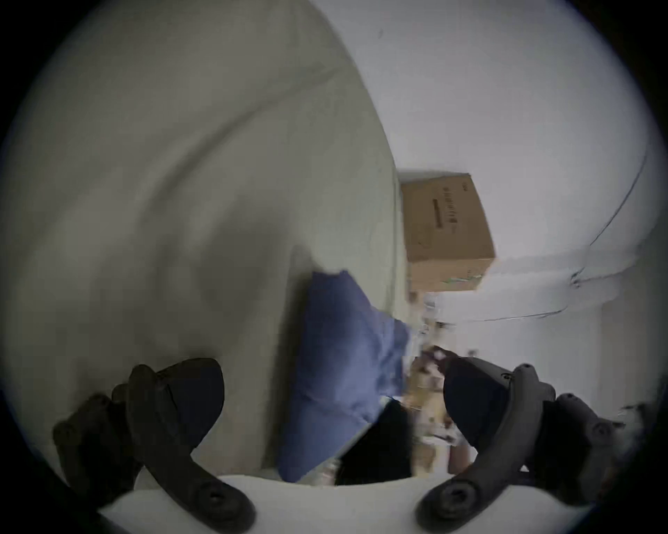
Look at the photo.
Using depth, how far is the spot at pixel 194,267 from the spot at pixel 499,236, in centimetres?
220
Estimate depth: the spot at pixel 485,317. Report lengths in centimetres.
226
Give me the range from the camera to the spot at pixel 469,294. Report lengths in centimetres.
229
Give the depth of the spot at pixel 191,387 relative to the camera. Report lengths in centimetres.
5
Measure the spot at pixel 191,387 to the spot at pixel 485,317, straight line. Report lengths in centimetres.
320
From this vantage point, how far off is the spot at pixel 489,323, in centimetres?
224
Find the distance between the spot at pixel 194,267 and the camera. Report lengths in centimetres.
7
